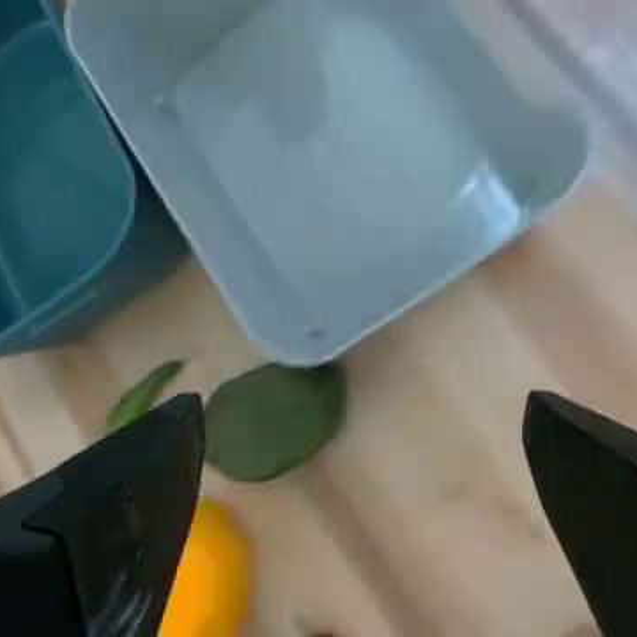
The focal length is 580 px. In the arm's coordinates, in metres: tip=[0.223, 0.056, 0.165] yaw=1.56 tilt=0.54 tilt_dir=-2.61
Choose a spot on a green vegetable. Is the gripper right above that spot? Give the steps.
Green vegetable: pixel (149, 386)
Spot straight below the gripper: (441, 394)
Offset right in the image ~ -0.149 m
Offset up in the image ~ 0.002 m
Image right, in the arm's axes = (cos(yaw), sin(yaw)) = (cos(1.56), sin(1.56)) = (0.011, 1.000)
Image up, in the arm's axes = (-sin(yaw), cos(yaw)) = (-1.000, 0.011)
Move = offset right * image right + offset up * image up = -0.149 * (0.011, 1.000) + 0.002 * (-1.000, 0.011) = (-0.004, -0.149) m
Goal = tip + move = (0.223, 0.056) + (-0.004, -0.149) = (0.219, -0.093) m
Length of the move = sqrt((-0.004)**2 + (-0.149)**2) = 0.149 m
Lined up (within 0.02 m)? 0.149 >= 0.02, so no
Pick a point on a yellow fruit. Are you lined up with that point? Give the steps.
Yellow fruit: pixel (207, 604)
Spot straight below the gripper: (441, 394)
Offset right in the image ~ -0.097 m
Offset up in the image ~ -0.090 m
Image right, in the arm's axes = (cos(yaw), sin(yaw)) = (cos(1.56), sin(1.56)) = (0.011, 1.000)
Image up, in the arm's axes = (-sin(yaw), cos(yaw)) = (-1.000, 0.011)
Move = offset right * image right + offset up * image up = -0.097 * (0.011, 1.000) + (-0.090) * (-1.000, 0.011) = (0.089, -0.098) m
Goal = tip + move = (0.223, 0.056) + (0.089, -0.098) = (0.312, -0.042) m
Length of the move = sqrt(0.089**2 + (-0.098)**2) = 0.132 m
Lined up (within 0.02 m)? 0.132 >= 0.02, so no
